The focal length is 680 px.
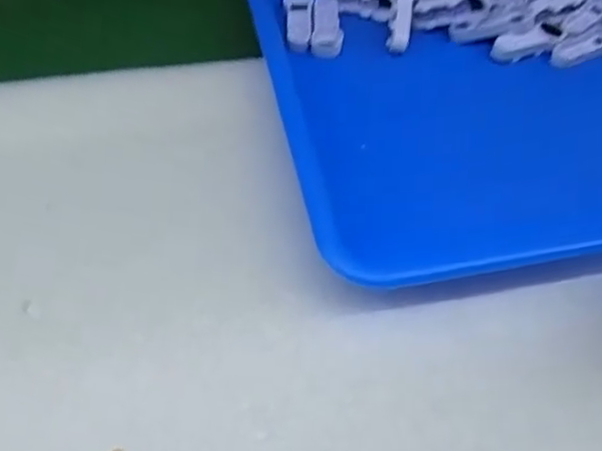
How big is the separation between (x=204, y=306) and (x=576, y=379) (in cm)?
17.8

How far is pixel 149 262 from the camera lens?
1.109ft

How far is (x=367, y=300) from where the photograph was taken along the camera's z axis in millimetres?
334

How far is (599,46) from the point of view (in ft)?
1.44

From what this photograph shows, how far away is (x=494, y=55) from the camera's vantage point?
432 mm

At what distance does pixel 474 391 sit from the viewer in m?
0.31

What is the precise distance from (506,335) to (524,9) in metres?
0.23

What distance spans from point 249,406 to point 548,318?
154 mm

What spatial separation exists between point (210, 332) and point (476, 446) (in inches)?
5.07

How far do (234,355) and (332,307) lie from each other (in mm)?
53

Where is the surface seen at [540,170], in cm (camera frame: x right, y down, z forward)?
(13.9, -3.2, 39.4)

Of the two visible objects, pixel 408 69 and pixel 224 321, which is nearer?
pixel 224 321

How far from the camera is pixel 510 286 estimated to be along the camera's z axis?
347 mm

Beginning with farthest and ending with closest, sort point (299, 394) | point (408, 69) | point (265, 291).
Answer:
1. point (408, 69)
2. point (265, 291)
3. point (299, 394)

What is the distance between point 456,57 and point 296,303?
213mm

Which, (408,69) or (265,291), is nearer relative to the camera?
(265,291)

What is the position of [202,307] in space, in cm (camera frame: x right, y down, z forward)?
(-4.8, 4.0, 32.5)

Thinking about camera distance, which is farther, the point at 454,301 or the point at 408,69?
the point at 408,69

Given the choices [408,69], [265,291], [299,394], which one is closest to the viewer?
[299,394]

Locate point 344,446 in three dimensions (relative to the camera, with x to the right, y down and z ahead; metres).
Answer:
(0.018, 0.093, 0.286)

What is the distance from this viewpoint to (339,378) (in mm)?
305

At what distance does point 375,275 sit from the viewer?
31.4 centimetres

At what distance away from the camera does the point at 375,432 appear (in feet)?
0.95
